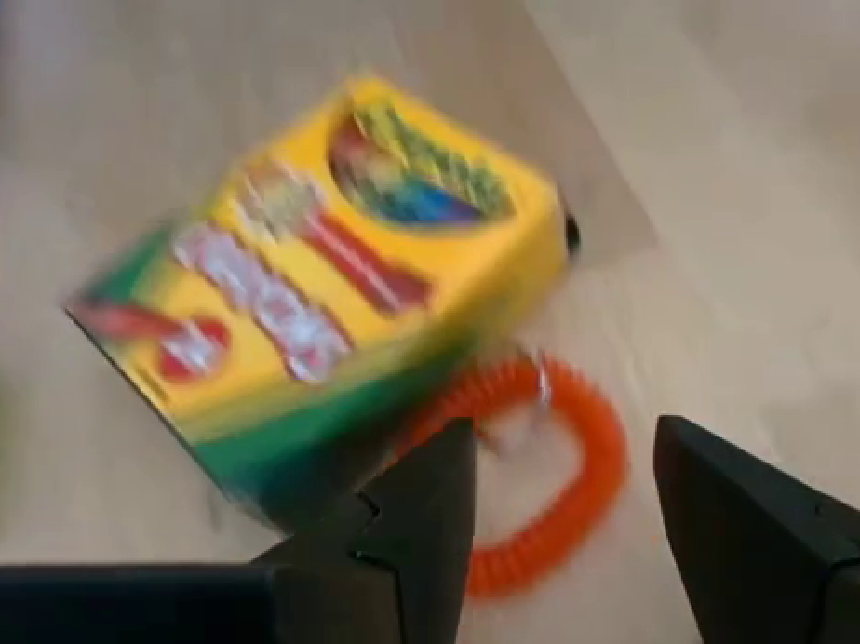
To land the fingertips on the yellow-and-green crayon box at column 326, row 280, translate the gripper 5 centimeters left, 2 centimeters up and 4 centimeters forward.
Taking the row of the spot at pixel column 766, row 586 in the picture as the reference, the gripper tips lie above it.
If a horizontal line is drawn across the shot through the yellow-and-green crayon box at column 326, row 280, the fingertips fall below it.
